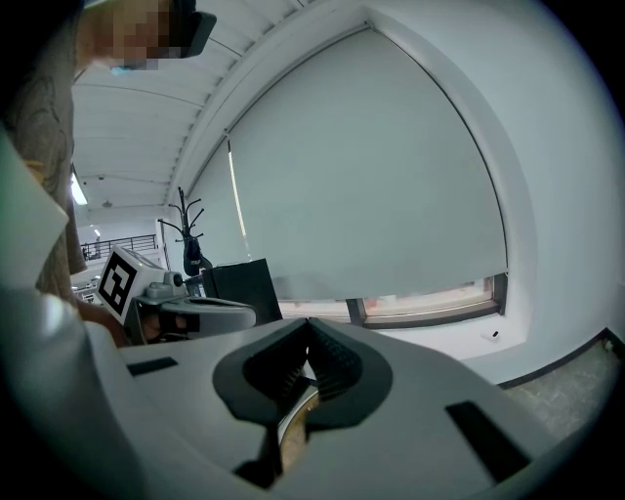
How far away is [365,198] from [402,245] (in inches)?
12.12

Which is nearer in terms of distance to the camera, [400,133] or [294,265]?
[400,133]

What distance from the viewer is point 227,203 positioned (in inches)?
56.71

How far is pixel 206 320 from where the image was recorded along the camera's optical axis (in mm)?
126

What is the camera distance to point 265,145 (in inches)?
41.28

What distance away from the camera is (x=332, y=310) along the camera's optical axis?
126.9 cm

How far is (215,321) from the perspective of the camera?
5.12 inches

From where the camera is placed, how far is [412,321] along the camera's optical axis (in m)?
0.763

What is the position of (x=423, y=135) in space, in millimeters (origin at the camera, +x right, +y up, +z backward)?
(553, 557, -521)

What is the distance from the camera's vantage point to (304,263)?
3.295 feet

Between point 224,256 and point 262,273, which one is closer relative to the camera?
point 262,273

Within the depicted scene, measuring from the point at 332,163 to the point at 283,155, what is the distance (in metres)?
0.408

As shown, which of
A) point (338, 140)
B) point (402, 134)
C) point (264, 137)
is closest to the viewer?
point (402, 134)

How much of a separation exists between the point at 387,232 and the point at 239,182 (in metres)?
1.334

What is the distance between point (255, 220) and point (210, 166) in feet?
4.193

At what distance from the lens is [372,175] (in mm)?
696

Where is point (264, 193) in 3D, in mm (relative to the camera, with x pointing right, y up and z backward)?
(-378, 432, -1117)
